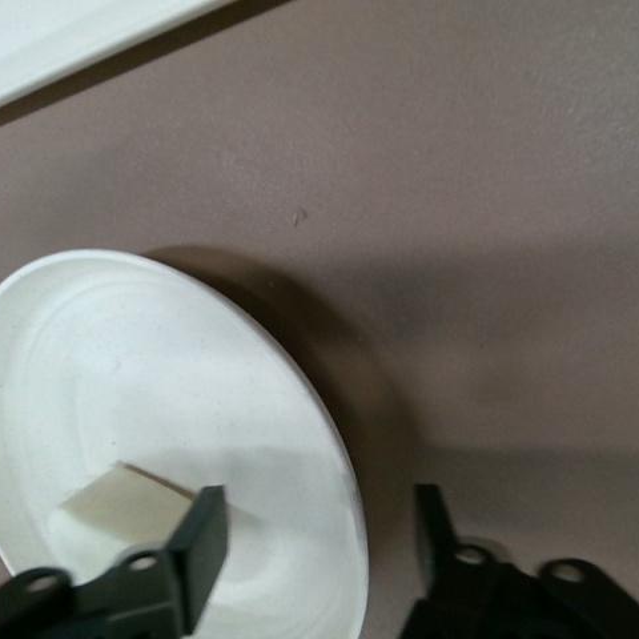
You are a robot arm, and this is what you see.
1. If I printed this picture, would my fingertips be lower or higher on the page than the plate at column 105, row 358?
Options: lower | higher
lower
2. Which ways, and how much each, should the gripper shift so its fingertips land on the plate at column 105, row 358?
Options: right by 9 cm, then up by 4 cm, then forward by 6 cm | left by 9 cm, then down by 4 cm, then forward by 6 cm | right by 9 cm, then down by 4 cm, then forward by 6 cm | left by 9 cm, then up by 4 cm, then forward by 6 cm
left by 9 cm, then up by 4 cm, then forward by 6 cm
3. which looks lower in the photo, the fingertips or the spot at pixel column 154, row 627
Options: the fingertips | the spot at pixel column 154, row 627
the spot at pixel column 154, row 627
